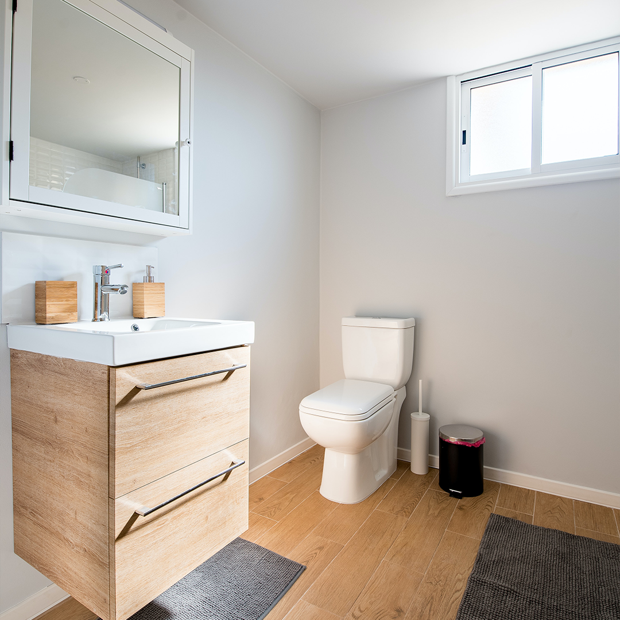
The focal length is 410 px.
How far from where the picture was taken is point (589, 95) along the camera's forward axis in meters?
2.05

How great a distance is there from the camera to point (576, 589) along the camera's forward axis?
1.43 m

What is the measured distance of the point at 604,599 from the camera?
1.39m

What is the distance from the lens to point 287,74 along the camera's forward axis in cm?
234

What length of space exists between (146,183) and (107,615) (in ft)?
4.23

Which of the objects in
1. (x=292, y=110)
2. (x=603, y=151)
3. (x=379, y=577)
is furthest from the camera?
(x=292, y=110)

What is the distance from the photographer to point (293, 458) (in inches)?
99.7

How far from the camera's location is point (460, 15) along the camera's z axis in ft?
5.89

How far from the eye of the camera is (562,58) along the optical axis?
2066mm

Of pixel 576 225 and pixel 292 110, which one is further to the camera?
pixel 292 110

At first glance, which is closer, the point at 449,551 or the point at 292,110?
the point at 449,551

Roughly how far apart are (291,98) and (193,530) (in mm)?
2325

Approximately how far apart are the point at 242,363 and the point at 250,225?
105 cm

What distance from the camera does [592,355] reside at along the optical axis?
2016 mm

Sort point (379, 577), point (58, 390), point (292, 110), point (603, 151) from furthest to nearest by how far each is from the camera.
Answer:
point (292, 110)
point (603, 151)
point (379, 577)
point (58, 390)

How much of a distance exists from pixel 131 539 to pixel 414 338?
5.97 ft

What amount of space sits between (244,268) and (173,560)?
136 cm

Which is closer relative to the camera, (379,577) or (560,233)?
(379,577)

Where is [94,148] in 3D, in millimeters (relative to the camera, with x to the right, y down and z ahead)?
(-689, -517, 1326)

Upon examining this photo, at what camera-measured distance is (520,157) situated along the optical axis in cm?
222

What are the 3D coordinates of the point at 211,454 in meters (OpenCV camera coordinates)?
(-0.30, 0.43, 1.25)

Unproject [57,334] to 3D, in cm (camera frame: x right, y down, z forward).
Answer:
(-66, 6, 108)

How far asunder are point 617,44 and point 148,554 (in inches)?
110
